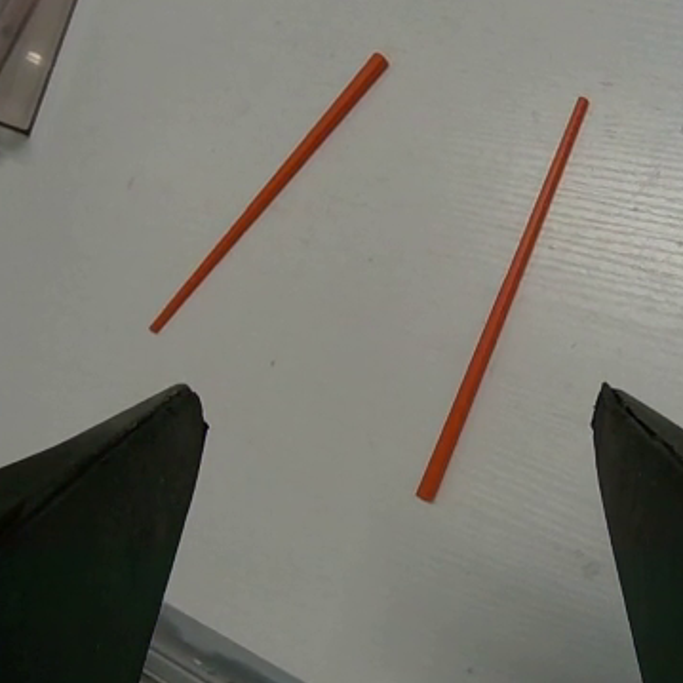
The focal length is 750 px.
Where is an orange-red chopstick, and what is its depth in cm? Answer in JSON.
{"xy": [375, 67], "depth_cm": 36.2}
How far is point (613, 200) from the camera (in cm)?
31.3
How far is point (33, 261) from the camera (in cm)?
44.5
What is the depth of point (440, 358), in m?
0.34
